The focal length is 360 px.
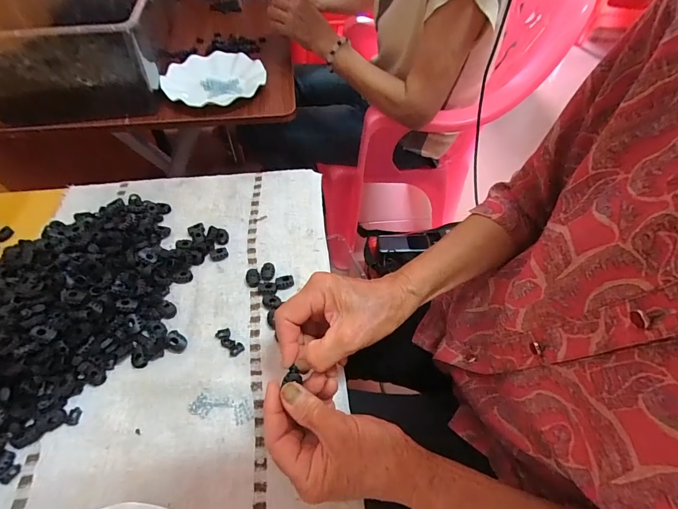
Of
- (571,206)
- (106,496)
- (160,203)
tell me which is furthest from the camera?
(160,203)

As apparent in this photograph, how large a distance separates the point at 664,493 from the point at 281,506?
264 mm

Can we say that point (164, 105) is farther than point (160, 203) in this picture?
Yes

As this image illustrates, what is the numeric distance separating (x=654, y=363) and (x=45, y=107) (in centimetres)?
80.3

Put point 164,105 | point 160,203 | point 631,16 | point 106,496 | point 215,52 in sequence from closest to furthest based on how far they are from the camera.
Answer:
point 106,496 < point 160,203 < point 164,105 < point 215,52 < point 631,16

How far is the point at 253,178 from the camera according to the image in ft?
1.816

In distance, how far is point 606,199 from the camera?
24.6 centimetres

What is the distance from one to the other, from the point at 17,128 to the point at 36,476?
0.554 metres

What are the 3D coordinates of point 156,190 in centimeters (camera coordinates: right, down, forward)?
(-27.4, -9.7, 54.0)

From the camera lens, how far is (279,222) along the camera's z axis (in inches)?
19.65

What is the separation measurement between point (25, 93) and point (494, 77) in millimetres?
898

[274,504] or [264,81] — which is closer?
[274,504]

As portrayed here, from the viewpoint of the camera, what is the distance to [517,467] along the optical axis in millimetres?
345

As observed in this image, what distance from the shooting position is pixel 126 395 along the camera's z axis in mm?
354

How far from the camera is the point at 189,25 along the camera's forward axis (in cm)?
87.2

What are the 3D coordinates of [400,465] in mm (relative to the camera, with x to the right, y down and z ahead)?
(45, 153, 260)

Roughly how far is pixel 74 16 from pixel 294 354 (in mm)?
917

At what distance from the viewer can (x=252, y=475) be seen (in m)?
0.315

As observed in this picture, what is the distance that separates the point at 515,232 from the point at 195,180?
0.453 m

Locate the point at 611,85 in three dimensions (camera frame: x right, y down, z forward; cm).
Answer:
(20.1, -12.5, 26.5)

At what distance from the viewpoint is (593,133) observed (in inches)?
11.32

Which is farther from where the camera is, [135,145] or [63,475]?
[135,145]

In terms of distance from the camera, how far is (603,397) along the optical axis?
0.240 metres
